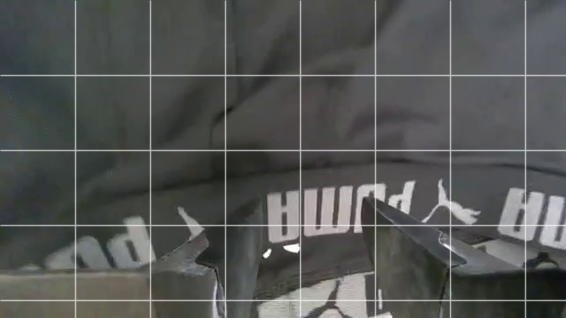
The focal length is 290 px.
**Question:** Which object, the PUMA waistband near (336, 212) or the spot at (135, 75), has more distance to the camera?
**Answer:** PUMA waistband near (336, 212)

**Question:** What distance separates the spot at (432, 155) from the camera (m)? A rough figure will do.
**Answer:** 0.15

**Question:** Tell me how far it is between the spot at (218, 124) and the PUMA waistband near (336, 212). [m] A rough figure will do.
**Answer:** 0.07

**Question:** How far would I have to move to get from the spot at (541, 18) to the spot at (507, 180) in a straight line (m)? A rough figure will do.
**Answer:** 0.09

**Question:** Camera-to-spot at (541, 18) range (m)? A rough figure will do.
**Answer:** 0.16

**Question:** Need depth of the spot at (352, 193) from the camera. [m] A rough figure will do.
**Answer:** 0.14

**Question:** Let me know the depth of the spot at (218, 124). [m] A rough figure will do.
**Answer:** 0.13

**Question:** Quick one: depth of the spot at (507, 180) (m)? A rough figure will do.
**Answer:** 0.16

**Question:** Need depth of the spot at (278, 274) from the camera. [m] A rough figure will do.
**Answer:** 0.14

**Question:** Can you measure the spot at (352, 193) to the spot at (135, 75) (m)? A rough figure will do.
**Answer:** 0.11

